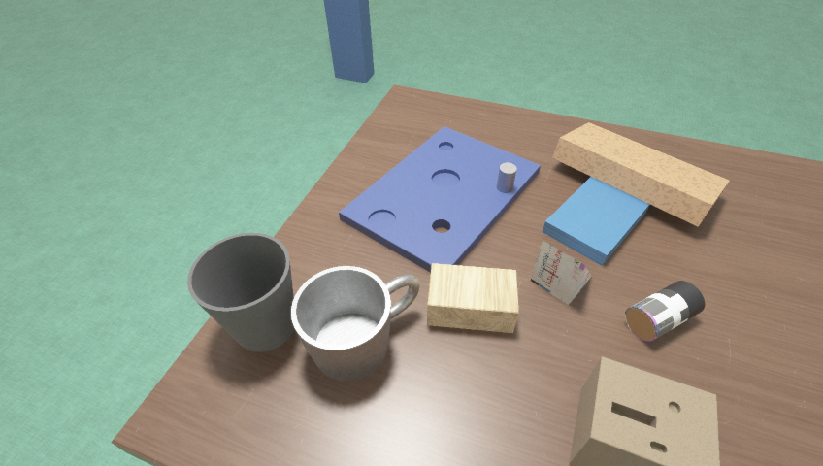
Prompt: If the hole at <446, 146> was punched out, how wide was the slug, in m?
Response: 0.020

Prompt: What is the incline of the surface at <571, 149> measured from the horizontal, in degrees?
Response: 77

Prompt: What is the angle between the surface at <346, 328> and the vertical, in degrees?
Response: 90

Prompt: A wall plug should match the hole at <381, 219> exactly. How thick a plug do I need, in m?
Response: 0.031

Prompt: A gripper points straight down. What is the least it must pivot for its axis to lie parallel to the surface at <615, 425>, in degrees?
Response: 90

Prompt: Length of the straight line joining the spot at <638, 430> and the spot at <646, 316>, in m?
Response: 0.120

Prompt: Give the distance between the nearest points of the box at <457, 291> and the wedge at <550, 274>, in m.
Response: 0.025

